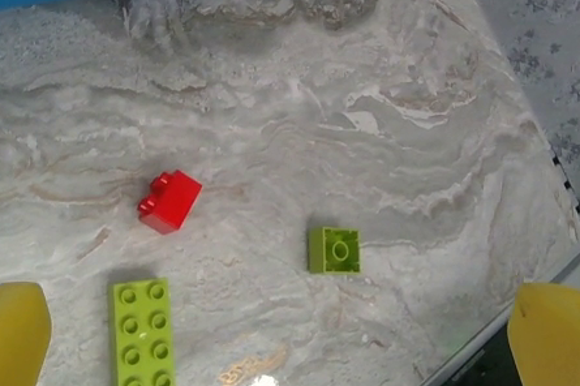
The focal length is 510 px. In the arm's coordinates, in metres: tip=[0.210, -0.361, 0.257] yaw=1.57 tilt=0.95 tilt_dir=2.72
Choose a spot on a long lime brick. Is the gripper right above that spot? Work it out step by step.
Long lime brick: at (144, 341)
Spot straight below the gripper: (68, 320)
Offset right in the image ≈ 0.039 m
Offset up in the image ≈ -0.010 m
Image right, in the arm's axes = (cos(yaw), sin(yaw)) = (cos(1.57), sin(1.57)) = (0.001, 1.000)
Image up, in the arm's axes = (-sin(yaw), cos(yaw)) = (-1.000, 0.001)
Move = offset right * image right + offset up * image up = 0.039 * (0.001, 1.000) + (-0.010) * (-1.000, 0.001) = (0.010, 0.039) m
New position = tip + move = (0.210, -0.361) + (0.010, 0.039) = (0.220, -0.322) m
Distance to move = sqrt(0.010^2 + 0.039^2) = 0.040 m
Lined up (within 0.02 m)? 0.040 >= 0.02, so no
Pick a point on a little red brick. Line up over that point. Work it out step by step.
Little red brick: at (171, 200)
Spot straight below the gripper: (68, 320)
Offset right in the image ≈ 0.043 m
Offset up in the image ≈ 0.068 m
Image right, in the arm's axes = (cos(yaw), sin(yaw)) = (cos(1.57), sin(1.57)) = (0.001, 1.000)
Image up, in the arm's axes = (-sin(yaw), cos(yaw)) = (-1.000, 0.001)
Move = offset right * image right + offset up * image up = 0.043 * (0.001, 1.000) + 0.068 * (-1.000, 0.001) = (-0.068, 0.043) m
New position = tip + move = (0.210, -0.361) + (-0.068, 0.043) = (0.142, -0.318) m
Distance to move = sqrt((-0.068)^2 + 0.043^2) = 0.080 m
Lined up already (within 0.02 m)? 0.080 >= 0.02, so no
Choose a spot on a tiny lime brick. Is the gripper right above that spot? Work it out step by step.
Tiny lime brick: at (334, 251)
Spot straight below the gripper: (68, 320)
Offset right in the image ≈ 0.168 m
Offset up in the image ≈ 0.049 m
Image right, in the arm's axes = (cos(yaw), sin(yaw)) = (cos(1.57), sin(1.57)) = (0.001, 1.000)
Image up, in the arm's axes = (-sin(yaw), cos(yaw)) = (-1.000, 0.001)
Move = offset right * image right + offset up * image up = 0.168 * (0.001, 1.000) + 0.049 * (-1.000, 0.001) = (-0.049, 0.168) m
New position = tip + move = (0.210, -0.361) + (-0.049, 0.168) = (0.161, -0.193) m
Distance to move = sqrt((-0.049)^2 + 0.168^2) = 0.175 m
Lined up (within 0.02 m)? 0.175 >= 0.02, so no
